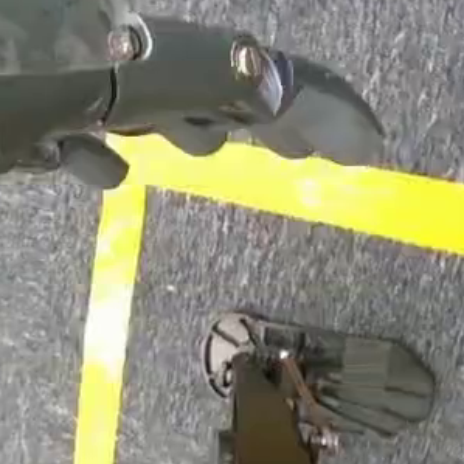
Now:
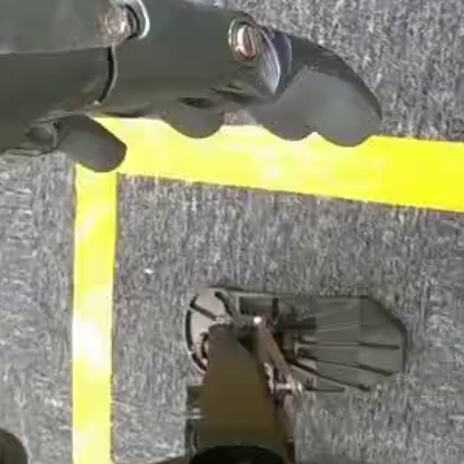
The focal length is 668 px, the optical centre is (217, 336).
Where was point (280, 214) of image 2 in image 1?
[314, 246]
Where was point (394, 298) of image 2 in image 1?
[426, 344]
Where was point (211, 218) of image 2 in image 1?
[243, 241]
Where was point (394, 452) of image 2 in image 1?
out of view
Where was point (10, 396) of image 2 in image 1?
[13, 398]
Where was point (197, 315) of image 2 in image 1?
[219, 340]
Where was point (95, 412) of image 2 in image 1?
[101, 423]
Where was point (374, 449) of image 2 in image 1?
out of view
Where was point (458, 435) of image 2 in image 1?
out of view
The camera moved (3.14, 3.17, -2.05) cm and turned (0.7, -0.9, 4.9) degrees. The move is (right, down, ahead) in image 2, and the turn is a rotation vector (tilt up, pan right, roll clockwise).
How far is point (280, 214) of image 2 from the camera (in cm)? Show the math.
In image 1: (314, 246)
Lens distortion: small
Corrected for the turn = (314, 246) rotated by (-0.7, 0.9, -4.9) degrees = (317, 246)
Parallax in x = 317 - 280 = 37 px
Pixels from centre = 317 - 217 = 100 px
Depth = (focal length × move right - pixels from centre × move ahead) / parallax = (668 × 3.14 - 100 × (-2.05)) / 37 = (2097.52 - (-205)) / 37 = 2302.52 / 37 = 62.2 cm
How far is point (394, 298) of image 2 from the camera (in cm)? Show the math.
In image 1: (426, 344)
Lens distortion: small
Corrected for the turn = (426, 344) rotated by (-0.7, 0.9, -4.9) degrees = (438, 334)
Parallax in x = 438 - 394 = 44 px
Pixels from centre = 438 - 217 = 221 px
Depth = (focal length × move right - pixels from centre × move ahead) / parallax = (668 × 3.14 - 221 × (-2.05)) / 44 = (2097.52 - (-453.05)) / 44 = 2550.57 / 44 = 58.0 cm
